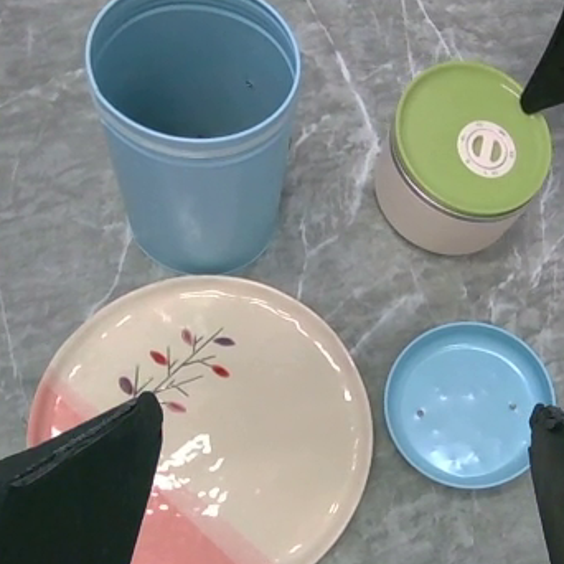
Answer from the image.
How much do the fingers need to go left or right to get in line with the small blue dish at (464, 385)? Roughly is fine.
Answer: Right by 70 millimeters
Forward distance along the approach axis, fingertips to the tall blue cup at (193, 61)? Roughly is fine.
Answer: Roughly 296 millimeters
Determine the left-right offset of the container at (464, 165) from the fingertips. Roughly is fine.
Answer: Right by 67 millimeters
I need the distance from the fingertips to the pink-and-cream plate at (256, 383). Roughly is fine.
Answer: Roughly 284 millimeters
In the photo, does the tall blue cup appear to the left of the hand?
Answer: Yes
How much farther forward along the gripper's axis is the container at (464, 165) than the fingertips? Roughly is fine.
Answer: Roughly 293 millimeters
